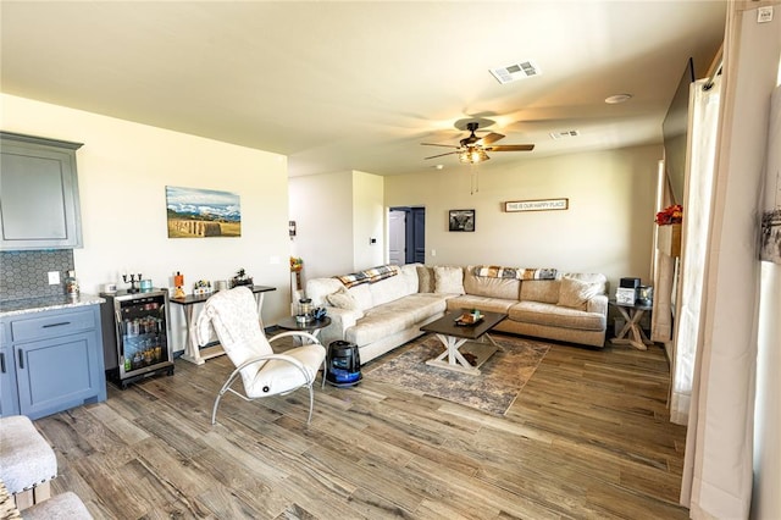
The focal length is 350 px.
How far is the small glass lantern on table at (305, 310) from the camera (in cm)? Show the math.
Edges: (305, 297), (305, 324)
Real size ≈ 28.2 cm
Size in pixels = 324 - 297 = 27 px
Distance = focal length * real size / size in pixels = 350 * 28.2 / 27 = 365.6 cm
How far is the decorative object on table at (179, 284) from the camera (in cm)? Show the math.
Edges: (178, 271), (179, 297)
Real size ≈ 31.6 cm
Size in pixels = sqrt((179 - 178)^2 + (297 - 271)^2) = 26 px
Distance = focal length * real size / size in pixels = 350 * 31.6 / 26 = 425.4 cm
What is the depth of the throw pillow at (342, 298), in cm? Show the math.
Edges: (326, 298), (355, 299)
Real size ≈ 34.9 cm
Size in pixels = sqrt((355 - 326)^2 + (299 - 298)^2) = 29 px
Distance = focal length * real size / size in pixels = 350 * 34.9 / 29 = 421.2 cm
